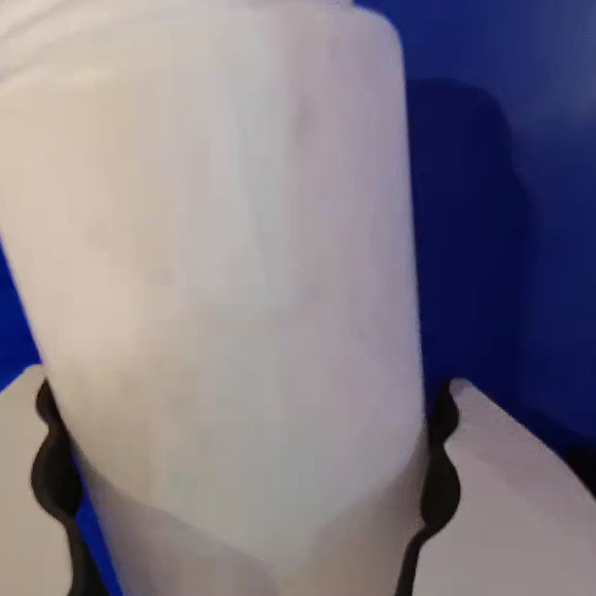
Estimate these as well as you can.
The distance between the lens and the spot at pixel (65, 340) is 8.5 cm.
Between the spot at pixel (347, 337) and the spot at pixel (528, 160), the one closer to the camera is the spot at pixel (347, 337).
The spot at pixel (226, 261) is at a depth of 7.7 cm.
